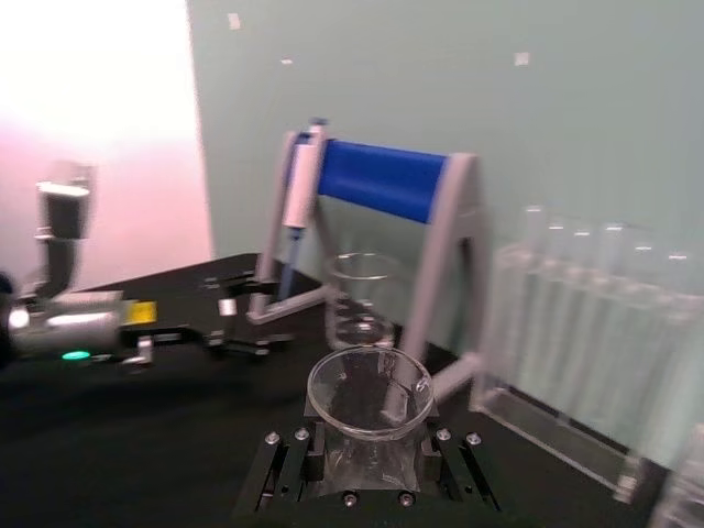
Next: pixel (554, 397) or pixel (693, 338), which is closer to the camera?
=> Pixel (693, 338)
is pixel (424, 512) behind pixel (545, 167) depth-wise
True or false?
=> False
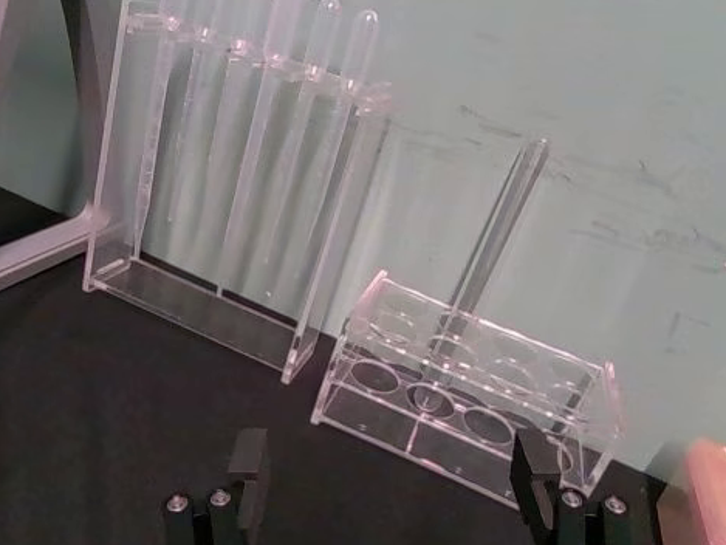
Next: pixel (353, 490) or pixel (277, 390), which is closer to the camera?
=> Pixel (353, 490)
